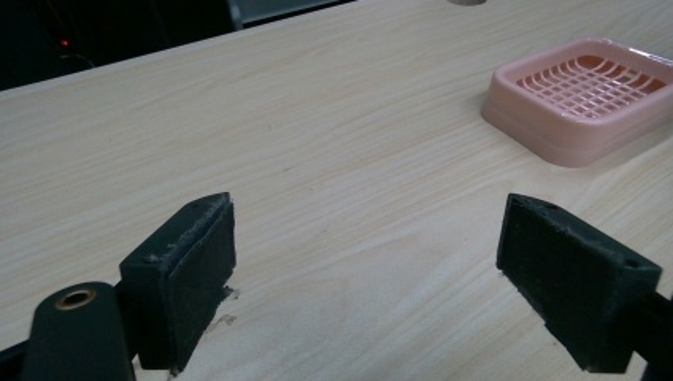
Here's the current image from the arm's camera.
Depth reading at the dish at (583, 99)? Looks like 10 inches.
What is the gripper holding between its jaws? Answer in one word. Nothing
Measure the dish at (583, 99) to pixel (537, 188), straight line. Looks like 4 inches.
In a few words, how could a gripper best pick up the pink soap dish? Grip it gently by opposite sides
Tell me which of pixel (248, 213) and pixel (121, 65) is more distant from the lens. Pixel (121, 65) is further away.
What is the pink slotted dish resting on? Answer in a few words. A light wood-grain table
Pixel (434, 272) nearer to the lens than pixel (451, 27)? Yes.
